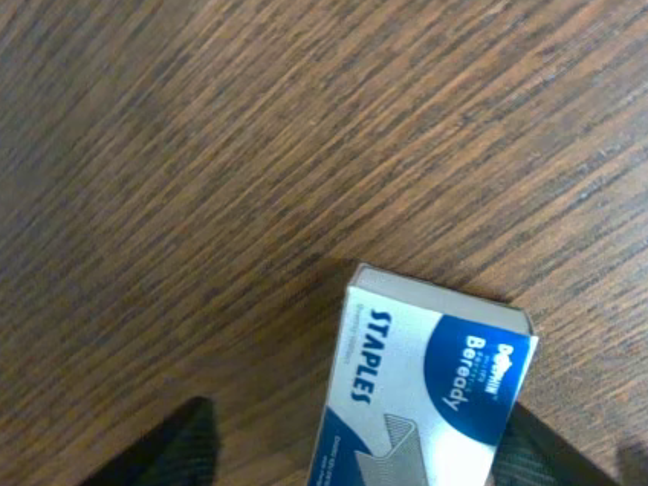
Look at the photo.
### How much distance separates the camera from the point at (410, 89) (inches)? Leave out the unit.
3.3

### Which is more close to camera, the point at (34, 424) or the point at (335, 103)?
point at (335, 103)

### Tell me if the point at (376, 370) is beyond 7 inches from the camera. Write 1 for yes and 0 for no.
0

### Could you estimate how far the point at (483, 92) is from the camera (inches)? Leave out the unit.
3.2

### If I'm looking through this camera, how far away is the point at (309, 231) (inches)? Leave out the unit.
3.7

